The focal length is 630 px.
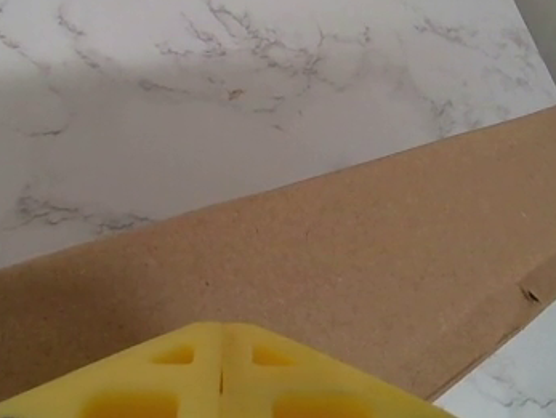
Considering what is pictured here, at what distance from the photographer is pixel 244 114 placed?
0.36 metres

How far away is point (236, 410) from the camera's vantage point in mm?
69

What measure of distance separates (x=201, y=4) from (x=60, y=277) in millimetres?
294

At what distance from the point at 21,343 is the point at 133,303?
21 millimetres

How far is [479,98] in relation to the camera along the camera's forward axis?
21.15 inches

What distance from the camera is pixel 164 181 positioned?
0.31 metres

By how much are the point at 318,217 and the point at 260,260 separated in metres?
0.02

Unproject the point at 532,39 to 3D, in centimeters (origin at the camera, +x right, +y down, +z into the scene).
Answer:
(25.7, -17.3, 64.9)

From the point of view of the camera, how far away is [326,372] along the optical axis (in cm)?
7.8

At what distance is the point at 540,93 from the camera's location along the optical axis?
617mm

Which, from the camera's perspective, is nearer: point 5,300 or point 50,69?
point 5,300

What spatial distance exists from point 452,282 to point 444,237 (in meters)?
0.01

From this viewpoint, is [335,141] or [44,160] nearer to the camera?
[44,160]

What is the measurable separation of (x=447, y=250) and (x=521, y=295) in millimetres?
27

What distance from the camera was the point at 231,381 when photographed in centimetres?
7.4

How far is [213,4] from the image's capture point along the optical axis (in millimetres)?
375

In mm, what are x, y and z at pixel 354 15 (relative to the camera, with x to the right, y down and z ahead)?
(57, -145, 466)

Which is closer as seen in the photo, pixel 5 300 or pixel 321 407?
pixel 321 407

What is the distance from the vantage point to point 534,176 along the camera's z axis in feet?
0.70

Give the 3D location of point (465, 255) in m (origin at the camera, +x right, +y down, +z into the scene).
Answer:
(0.048, 0.012, 0.169)

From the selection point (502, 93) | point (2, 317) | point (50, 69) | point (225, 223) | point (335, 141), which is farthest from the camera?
point (502, 93)

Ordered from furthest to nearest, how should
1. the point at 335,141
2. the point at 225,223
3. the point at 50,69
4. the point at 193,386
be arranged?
the point at 335,141 > the point at 50,69 > the point at 225,223 > the point at 193,386

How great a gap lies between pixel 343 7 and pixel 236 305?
1.251 ft
